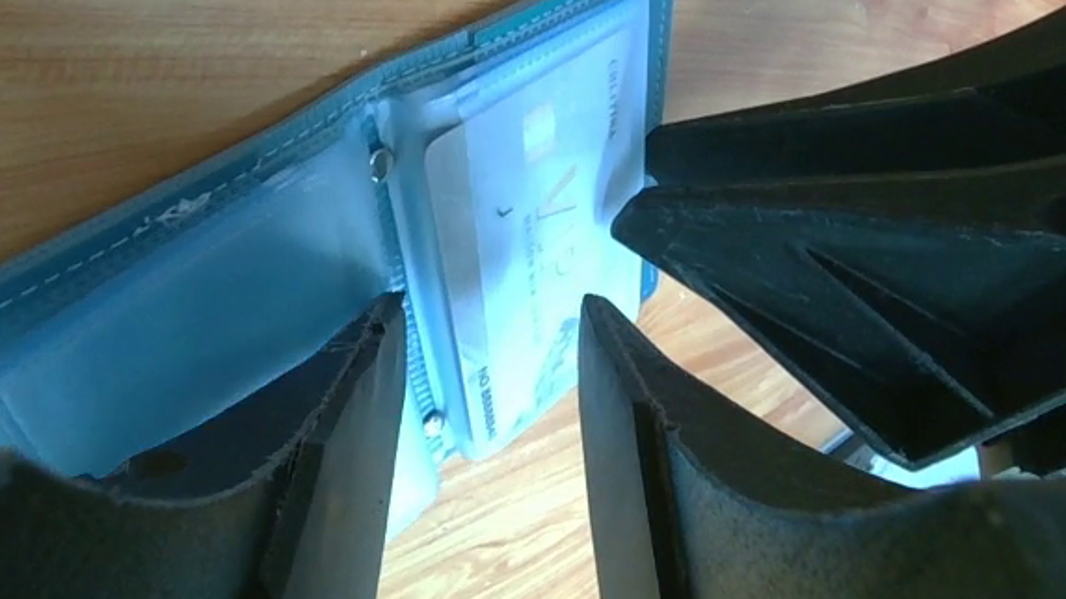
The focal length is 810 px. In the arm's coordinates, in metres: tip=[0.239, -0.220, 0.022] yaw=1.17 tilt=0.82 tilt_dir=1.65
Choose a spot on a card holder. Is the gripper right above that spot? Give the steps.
Card holder: pixel (439, 186)
Where the gripper would land: (465, 293)
Error right in the image ≈ -0.006 m
Error up in the image ≈ 0.026 m
Image right, in the arm's axes = (cos(yaw), sin(yaw)) = (cos(1.17), sin(1.17)) = (0.390, 0.921)
Image up, in the arm's axes = (-sin(yaw), cos(yaw)) = (-0.921, 0.390)
Move = error right * image right + error up * image up = -0.006 * (0.390, 0.921) + 0.026 * (-0.921, 0.390) = (-0.026, 0.005) m
Target = tip + move = (0.239, -0.220) + (-0.026, 0.005) = (0.213, -0.215) m
Distance to move = sqrt((-0.026)^2 + 0.005^2) = 0.026 m
Lined up (within 0.02 m)? 0.026 >= 0.02, so no
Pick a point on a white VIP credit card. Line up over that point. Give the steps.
White VIP credit card: pixel (538, 164)
Where the gripper would land: (465, 293)
Error right in the image ≈ 0.018 m
Error up in the image ≈ 0.021 m
Image right, in the arm's axes = (cos(yaw), sin(yaw)) = (cos(1.17), sin(1.17)) = (0.390, 0.921)
Image up, in the arm's axes = (-sin(yaw), cos(yaw)) = (-0.921, 0.390)
Move = error right * image right + error up * image up = 0.018 * (0.390, 0.921) + 0.021 * (-0.921, 0.390) = (-0.012, 0.025) m
Target = tip + move = (0.239, -0.220) + (-0.012, 0.025) = (0.227, -0.195) m
Distance to move = sqrt((-0.012)^2 + 0.025^2) = 0.028 m
Lined up before moving (within 0.02 m)? 0.028 >= 0.02, so no
